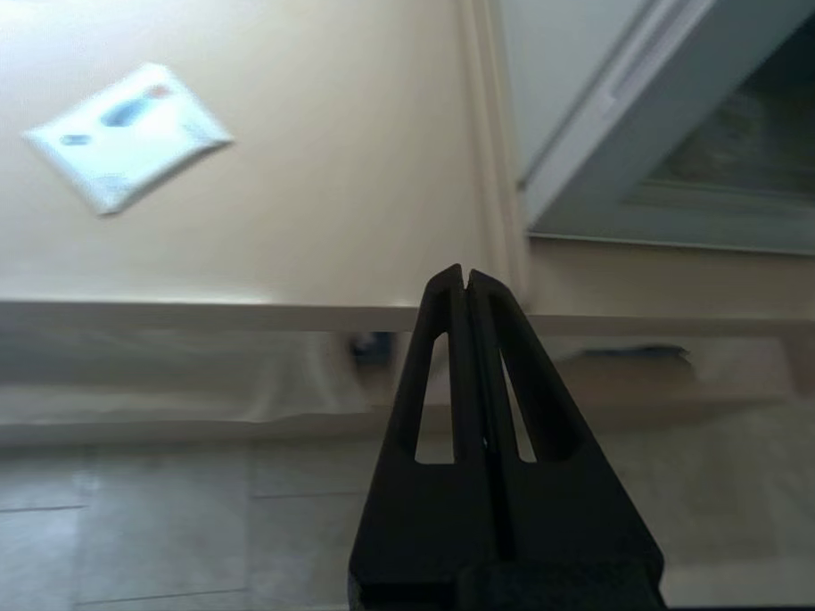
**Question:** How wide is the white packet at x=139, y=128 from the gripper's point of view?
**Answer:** 12.5 centimetres

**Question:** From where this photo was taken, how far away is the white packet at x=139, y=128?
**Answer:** 49.4 centimetres

